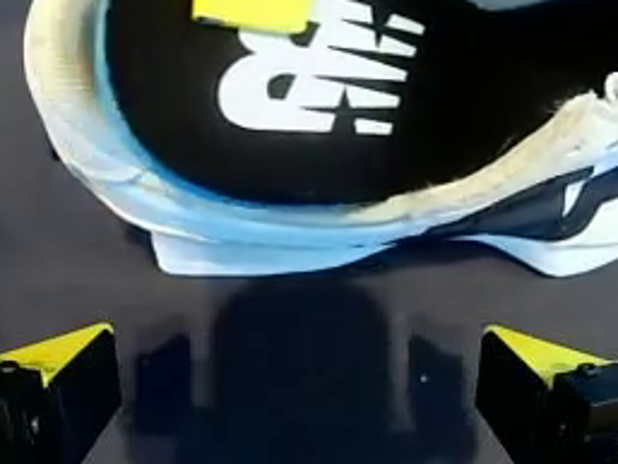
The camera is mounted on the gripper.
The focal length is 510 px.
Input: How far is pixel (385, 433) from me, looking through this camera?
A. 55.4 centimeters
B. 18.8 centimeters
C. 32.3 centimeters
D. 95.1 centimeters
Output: B
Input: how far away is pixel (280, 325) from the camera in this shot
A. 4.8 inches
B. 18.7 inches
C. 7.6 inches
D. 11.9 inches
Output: C
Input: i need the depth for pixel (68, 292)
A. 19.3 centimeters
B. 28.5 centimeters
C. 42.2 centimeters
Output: A
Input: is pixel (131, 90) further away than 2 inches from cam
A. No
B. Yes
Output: B
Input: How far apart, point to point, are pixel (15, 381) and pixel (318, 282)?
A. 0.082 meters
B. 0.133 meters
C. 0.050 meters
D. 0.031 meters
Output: B
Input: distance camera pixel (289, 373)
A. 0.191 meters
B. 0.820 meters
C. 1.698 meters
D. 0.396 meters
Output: A
